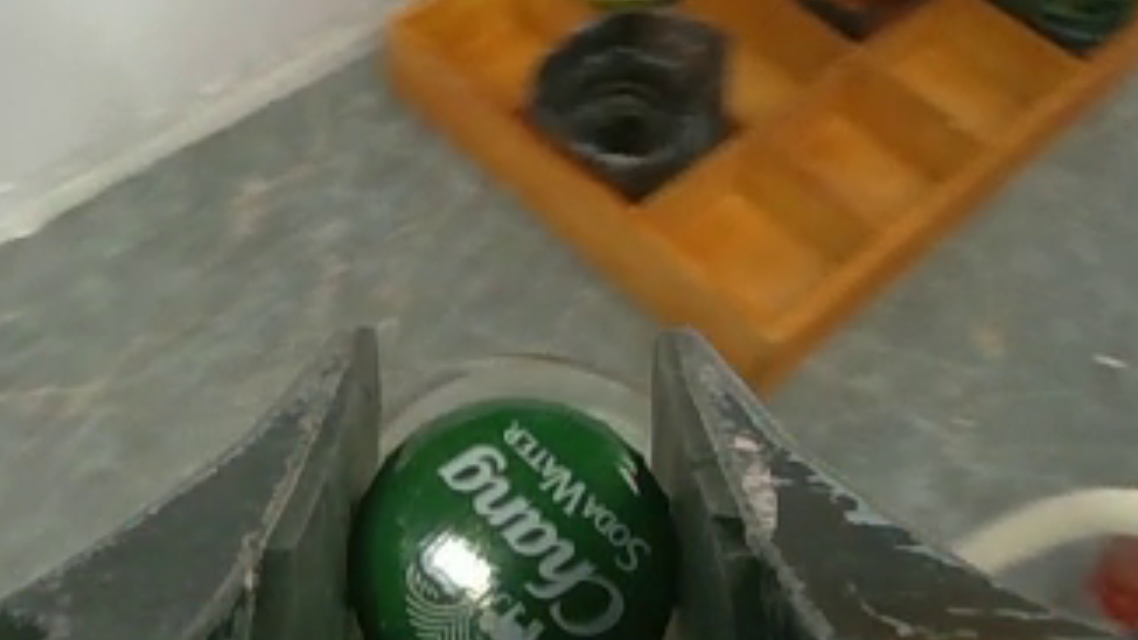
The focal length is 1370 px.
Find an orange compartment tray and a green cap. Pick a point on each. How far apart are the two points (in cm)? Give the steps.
Orange compartment tray: pixel (873, 145), depth: about 71.5 cm
Green cap: pixel (512, 529), depth: about 11.0 cm
Gap across the image: about 18.2 cm
Depth gap = 71.5 - 11.0 = 60.5 cm
Straight-line distance = sqrt(gap across the image^2 + depth gap^2) = sqrt(18.2^2 + 60.5^2) = 63.2 cm
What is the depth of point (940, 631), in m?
0.072
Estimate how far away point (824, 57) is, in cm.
71.5
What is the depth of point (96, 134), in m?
0.657
